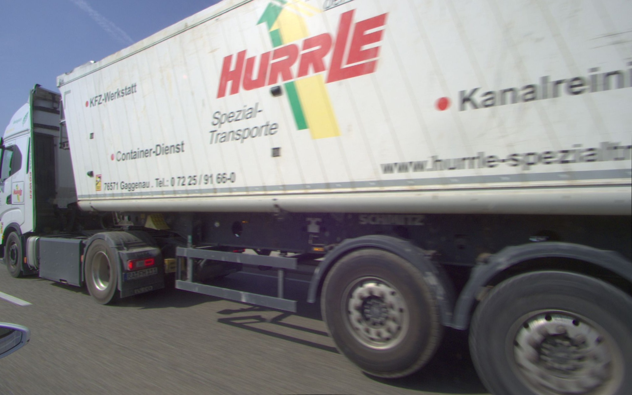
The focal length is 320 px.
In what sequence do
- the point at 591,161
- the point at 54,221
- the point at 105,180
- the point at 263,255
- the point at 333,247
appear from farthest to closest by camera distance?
the point at 54,221, the point at 105,180, the point at 263,255, the point at 333,247, the point at 591,161

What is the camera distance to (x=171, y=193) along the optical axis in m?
4.15

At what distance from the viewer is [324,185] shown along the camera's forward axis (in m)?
2.92

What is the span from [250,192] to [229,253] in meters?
1.09

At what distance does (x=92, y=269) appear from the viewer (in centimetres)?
522

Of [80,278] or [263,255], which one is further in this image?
[80,278]

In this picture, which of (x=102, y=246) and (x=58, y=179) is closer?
(x=102, y=246)

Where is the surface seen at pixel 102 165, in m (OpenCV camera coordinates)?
(-3.35, -0.57, 5.07)

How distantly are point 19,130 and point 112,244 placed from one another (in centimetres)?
427

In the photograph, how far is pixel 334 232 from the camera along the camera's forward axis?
3.26m

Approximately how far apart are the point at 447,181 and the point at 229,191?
7.58 ft

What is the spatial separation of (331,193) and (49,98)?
678 centimetres

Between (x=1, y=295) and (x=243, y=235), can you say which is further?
(x=1, y=295)

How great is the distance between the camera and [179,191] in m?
4.12

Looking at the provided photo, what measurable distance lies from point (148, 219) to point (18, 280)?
3267 millimetres

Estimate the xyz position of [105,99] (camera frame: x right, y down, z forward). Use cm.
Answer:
(-334, -158, 511)

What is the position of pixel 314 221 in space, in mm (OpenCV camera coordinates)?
(-21, 186, 3440)

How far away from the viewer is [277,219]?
12.4 ft

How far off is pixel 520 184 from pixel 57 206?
25.0 feet

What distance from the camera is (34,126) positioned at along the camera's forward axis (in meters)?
6.74

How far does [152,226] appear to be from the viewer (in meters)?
5.81

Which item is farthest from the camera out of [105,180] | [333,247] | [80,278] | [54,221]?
[54,221]

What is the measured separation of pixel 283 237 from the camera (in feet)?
13.5
